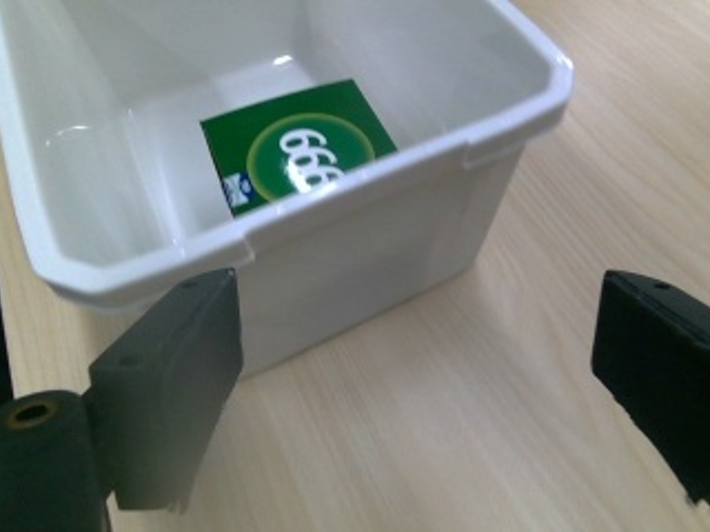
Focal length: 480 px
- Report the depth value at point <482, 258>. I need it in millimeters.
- 270 mm.
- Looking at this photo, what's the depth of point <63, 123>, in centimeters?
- 20.3 cm.
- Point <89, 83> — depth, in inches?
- 11.1 in.
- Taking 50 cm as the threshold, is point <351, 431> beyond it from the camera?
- No.
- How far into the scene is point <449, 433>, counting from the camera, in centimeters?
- 22.4 cm.
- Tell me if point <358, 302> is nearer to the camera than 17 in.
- Yes.
